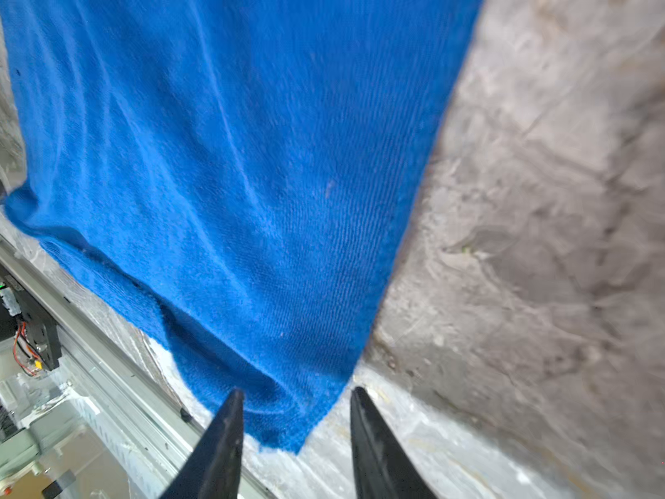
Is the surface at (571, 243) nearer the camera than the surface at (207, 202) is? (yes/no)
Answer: yes
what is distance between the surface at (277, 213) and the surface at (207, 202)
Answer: 2.9 centimetres
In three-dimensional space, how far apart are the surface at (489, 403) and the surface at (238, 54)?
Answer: 12.8 centimetres
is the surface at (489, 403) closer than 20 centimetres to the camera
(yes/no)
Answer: yes
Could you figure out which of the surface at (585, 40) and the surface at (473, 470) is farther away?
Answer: the surface at (473, 470)
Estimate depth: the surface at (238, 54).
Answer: 8.1 centimetres
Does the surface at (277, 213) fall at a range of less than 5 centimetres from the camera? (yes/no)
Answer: no
